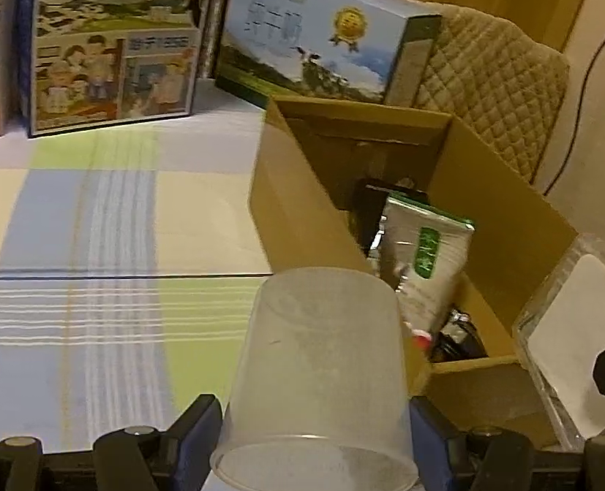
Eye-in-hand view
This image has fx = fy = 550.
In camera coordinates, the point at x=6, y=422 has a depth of 32 centimeters.
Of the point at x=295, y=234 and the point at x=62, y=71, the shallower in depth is the point at x=295, y=234.
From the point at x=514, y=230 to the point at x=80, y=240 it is 41 centimeters.
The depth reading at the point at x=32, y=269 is 44 centimeters.
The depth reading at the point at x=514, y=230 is 50 centimeters.
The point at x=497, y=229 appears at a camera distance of 52 centimeters.
